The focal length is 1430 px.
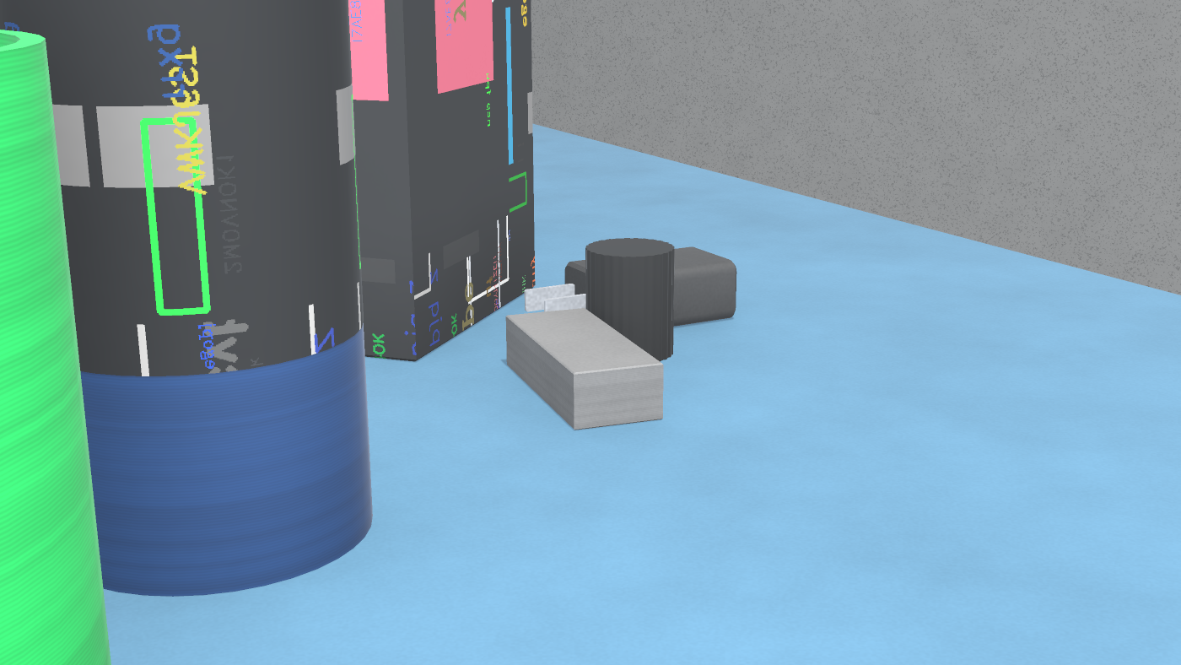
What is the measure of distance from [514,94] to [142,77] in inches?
8.45

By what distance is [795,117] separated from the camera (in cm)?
281.1

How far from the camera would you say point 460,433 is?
1.075 ft

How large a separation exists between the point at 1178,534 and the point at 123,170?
0.20m

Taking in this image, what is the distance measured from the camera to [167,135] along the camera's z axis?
0.743 feet

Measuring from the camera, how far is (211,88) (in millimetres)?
227

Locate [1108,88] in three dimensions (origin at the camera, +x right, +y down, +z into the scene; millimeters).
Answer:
(911, -430, 2510)

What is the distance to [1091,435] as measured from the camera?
12.77 inches

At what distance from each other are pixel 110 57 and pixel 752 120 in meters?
2.69

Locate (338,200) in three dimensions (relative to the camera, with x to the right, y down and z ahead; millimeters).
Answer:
(-44, -23, 250)

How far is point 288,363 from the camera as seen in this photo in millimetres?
245

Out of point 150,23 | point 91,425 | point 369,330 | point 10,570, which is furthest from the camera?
point 369,330

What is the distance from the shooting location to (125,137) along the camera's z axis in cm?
22.6

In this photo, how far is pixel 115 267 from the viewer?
232 mm

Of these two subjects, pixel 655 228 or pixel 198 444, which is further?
pixel 655 228

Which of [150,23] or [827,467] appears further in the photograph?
[827,467]

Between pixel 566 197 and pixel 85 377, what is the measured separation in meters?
0.39

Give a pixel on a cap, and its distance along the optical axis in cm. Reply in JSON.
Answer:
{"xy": [633, 290], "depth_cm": 37.3}
